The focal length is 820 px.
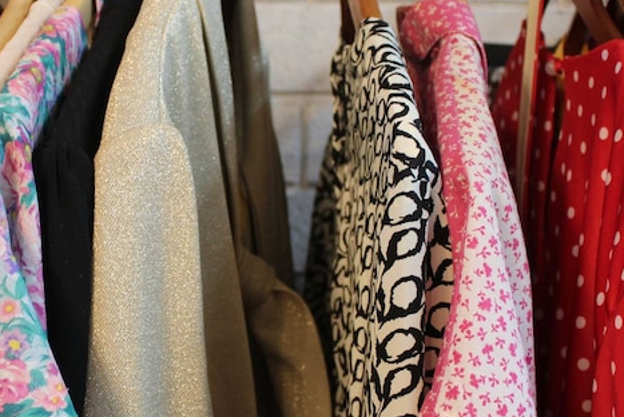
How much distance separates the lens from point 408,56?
64cm

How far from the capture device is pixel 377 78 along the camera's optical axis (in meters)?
0.52

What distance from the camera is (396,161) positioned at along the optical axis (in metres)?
0.46

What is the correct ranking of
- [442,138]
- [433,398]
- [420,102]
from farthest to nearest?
[420,102] → [442,138] → [433,398]

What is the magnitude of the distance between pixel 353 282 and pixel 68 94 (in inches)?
8.8

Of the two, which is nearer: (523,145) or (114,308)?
(114,308)

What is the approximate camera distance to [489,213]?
45 centimetres

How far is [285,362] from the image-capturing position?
606mm

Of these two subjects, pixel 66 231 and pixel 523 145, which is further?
pixel 523 145

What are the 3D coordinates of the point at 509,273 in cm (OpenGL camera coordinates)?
(11, -4, -49)

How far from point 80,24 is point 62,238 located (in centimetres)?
17

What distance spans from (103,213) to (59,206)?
0.08 ft

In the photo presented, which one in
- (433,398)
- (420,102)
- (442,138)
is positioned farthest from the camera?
(420,102)

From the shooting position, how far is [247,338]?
56cm

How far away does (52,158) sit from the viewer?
43 cm

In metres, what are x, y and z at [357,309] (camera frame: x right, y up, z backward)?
(0.03, -0.06, -0.53)

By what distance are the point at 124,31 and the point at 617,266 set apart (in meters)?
0.33

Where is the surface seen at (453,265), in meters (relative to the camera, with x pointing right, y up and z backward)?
(0.08, -0.03, -0.46)

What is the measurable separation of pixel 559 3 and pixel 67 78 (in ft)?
2.17

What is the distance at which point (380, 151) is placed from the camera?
1.63 feet

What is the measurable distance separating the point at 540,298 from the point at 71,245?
0.35 metres

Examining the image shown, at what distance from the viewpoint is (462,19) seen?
1.92ft

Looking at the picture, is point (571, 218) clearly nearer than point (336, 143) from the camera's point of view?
Yes
